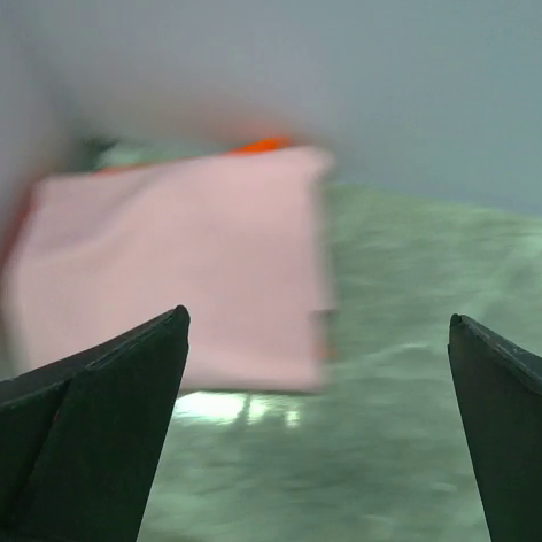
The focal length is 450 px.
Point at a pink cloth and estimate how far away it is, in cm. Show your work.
Pixel: (214, 237)
Edges: (6, 269), (323, 269)
Size in the image = 323 - 6 = 317 px
Actual size ~ 23.7 cm
Distance = focal length * actual size / size in the image = 450 * 23.7 / 317 = 33.6 cm
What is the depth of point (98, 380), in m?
0.09
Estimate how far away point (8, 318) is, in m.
0.37
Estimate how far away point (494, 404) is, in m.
0.11
